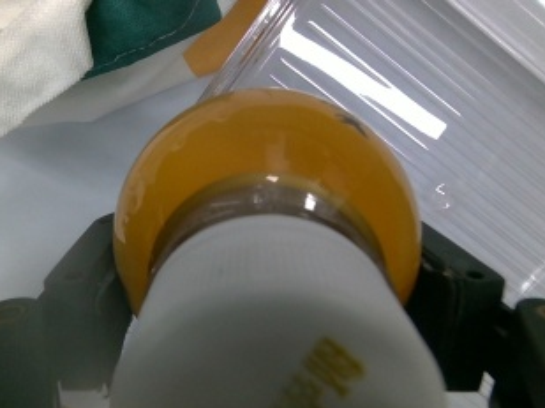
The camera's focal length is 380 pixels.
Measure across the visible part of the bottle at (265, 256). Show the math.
Physical span ≈ 6.5 cm
Endpoints: (115, 256), (418, 256)
Span in the image = 418 - 115 = 303 px
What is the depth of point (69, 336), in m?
0.073
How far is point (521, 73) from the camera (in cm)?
19.5
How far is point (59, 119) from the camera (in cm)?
19.8
